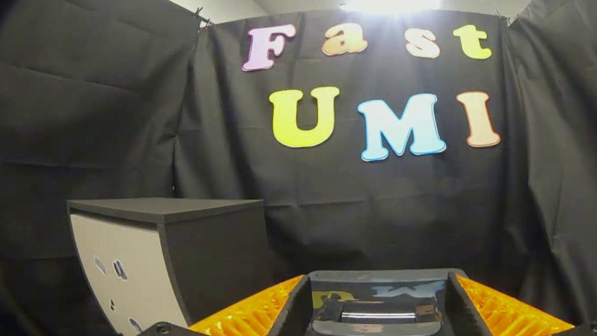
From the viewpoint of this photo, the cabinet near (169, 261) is 326 mm away.
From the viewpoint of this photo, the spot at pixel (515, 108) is 999 mm away.
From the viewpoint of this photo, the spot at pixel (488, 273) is 942 mm away.
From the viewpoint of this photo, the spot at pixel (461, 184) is 1040 mm away.
